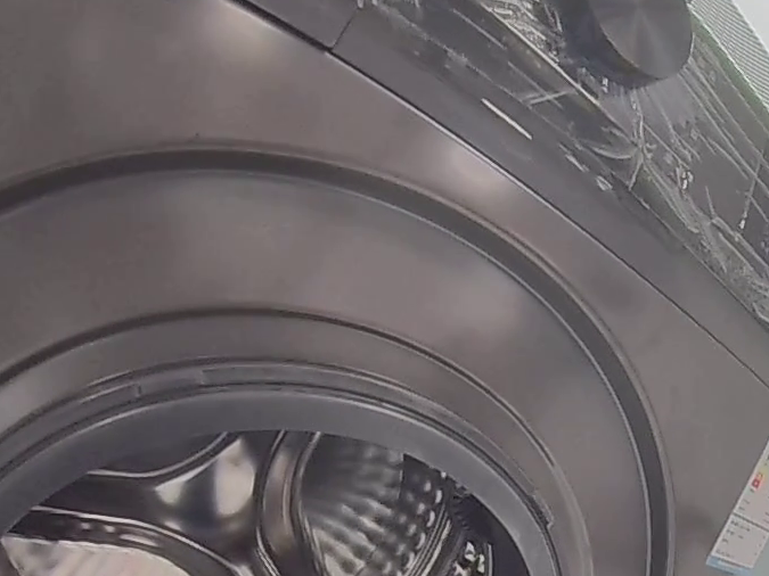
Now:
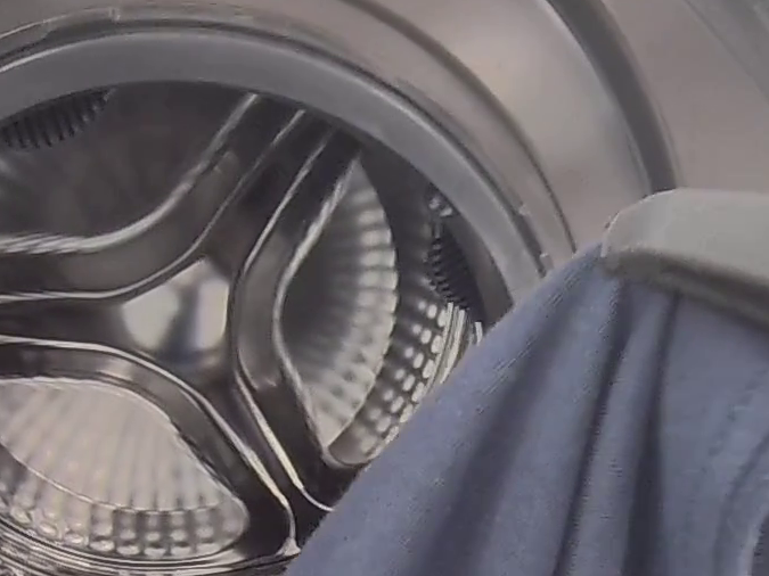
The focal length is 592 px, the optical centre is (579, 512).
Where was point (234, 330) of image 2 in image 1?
[256, 507]
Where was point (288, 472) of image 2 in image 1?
out of view
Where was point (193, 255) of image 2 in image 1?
[220, 444]
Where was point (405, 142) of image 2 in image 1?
[437, 458]
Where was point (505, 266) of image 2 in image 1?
[516, 537]
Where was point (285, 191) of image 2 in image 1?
hidden
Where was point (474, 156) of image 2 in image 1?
[492, 459]
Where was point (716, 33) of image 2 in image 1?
[693, 318]
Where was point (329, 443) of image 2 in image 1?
out of view
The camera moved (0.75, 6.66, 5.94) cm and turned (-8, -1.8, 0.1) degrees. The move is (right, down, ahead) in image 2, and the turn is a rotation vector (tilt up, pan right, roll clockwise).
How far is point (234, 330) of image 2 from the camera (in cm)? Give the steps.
Match in image 1: (256, 507)
Lens distortion: too large to triangulate
Depth by eye ≈ 40.2 cm
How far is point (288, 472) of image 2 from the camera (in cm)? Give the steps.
Match in image 1: out of view, so can't triangulate
Depth by eye ≈ 50.1 cm
